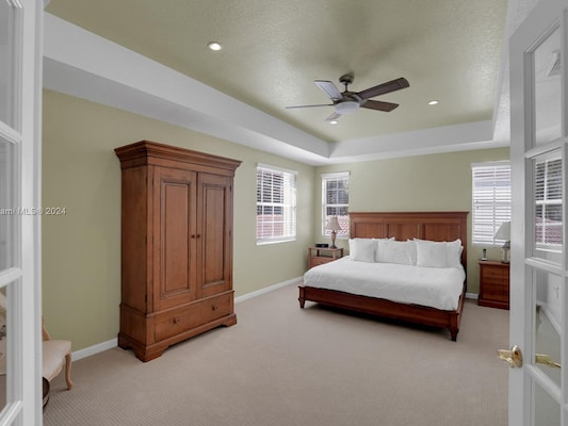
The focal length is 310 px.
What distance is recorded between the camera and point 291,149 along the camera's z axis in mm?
5112

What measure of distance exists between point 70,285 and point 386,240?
462cm

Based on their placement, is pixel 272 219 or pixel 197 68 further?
pixel 272 219

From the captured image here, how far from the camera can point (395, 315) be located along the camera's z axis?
3810 mm

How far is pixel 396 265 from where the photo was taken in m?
4.83

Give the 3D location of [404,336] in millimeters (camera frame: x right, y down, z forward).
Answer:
(1358, 1398, 3568)

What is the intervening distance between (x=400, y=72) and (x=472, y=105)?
5.09 ft

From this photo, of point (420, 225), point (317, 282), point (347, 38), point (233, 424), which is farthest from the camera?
point (420, 225)

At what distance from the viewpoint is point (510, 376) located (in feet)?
3.74

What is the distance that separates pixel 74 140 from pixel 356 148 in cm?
440

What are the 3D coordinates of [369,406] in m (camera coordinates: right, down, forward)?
(0.61, 1.40, 2.27)

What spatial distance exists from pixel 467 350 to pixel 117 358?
347 centimetres

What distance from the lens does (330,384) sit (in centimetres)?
253

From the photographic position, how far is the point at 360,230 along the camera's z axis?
241 inches

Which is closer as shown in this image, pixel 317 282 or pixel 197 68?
pixel 197 68

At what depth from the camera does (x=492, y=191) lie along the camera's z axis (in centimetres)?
516

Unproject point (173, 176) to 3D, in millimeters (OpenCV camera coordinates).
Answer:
(-1134, -374, 3085)

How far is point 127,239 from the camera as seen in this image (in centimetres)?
313

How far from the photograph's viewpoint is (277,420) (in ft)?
6.87

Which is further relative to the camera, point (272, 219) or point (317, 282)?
point (272, 219)

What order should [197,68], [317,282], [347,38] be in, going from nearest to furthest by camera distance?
[347,38] < [197,68] < [317,282]

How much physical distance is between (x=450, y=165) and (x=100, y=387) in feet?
18.7

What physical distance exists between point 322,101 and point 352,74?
2.55 ft
